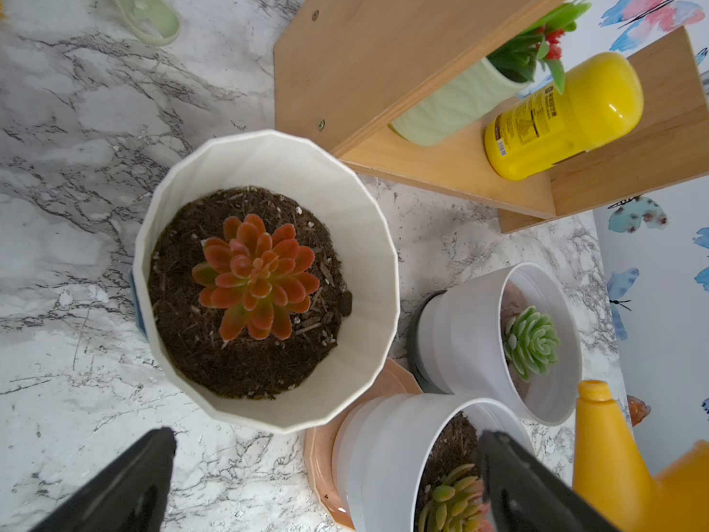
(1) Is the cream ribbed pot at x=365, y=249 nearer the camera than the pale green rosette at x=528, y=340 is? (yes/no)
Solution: yes
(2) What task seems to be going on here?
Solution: The gripper seems to be tending or arranging small potted plants on a table.
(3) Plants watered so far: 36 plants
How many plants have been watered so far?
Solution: 36 plants
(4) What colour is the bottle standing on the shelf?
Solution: Bright yellow
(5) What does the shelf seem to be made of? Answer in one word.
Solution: Wood
